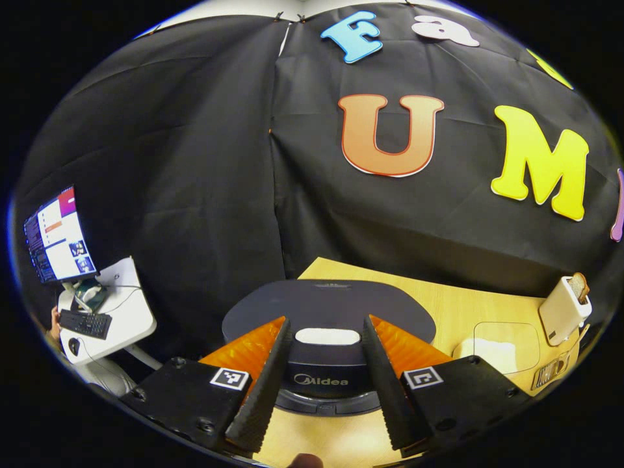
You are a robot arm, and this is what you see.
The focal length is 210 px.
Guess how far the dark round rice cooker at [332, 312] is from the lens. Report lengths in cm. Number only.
16.6
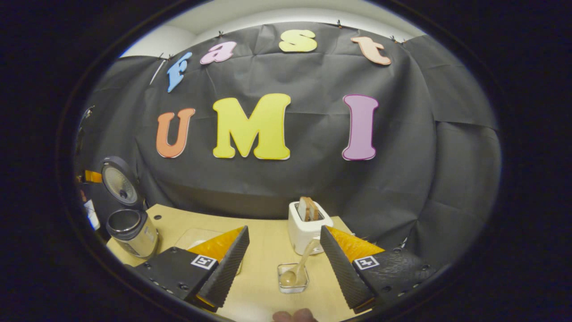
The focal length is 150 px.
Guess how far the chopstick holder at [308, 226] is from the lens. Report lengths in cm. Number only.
40.7
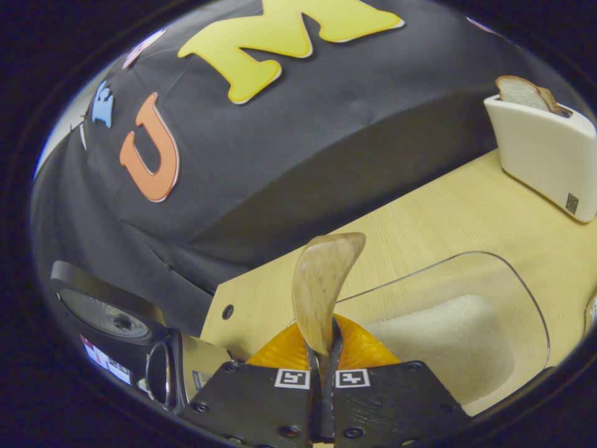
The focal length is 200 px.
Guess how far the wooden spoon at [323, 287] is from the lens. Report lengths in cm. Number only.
9.0
